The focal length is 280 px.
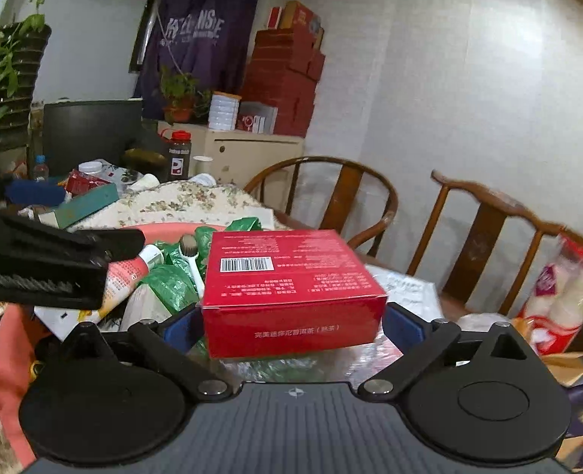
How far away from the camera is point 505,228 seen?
39.44 inches

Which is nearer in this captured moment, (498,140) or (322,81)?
(498,140)

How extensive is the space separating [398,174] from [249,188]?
0.71m

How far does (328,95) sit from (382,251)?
2.924ft

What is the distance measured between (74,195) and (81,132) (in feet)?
1.97

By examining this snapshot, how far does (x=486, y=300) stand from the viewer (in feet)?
3.69

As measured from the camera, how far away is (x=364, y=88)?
50.83 inches

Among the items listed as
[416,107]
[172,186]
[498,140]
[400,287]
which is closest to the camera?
[400,287]

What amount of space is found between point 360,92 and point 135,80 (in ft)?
4.07

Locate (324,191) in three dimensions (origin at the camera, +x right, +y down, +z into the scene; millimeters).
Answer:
(179, -244, 1510)

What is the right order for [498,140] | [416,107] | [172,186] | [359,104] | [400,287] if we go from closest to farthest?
[400,287] < [172,186] < [498,140] < [416,107] < [359,104]

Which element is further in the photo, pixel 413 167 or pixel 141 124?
pixel 413 167

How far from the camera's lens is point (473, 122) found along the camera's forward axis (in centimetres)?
98.3

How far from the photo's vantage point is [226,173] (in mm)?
1136

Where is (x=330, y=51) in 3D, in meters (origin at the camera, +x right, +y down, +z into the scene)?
(0.212, -1.038, 1.332)

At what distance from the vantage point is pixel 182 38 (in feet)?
3.92

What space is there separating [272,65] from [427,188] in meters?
0.94

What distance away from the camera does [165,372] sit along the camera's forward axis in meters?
0.06

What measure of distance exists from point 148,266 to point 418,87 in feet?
4.46

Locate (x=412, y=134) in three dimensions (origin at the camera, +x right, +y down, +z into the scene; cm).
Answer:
(56.9, -48.7, 119.3)

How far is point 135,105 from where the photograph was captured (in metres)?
1.01

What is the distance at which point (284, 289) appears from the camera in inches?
4.63

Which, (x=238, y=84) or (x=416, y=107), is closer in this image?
(x=416, y=107)
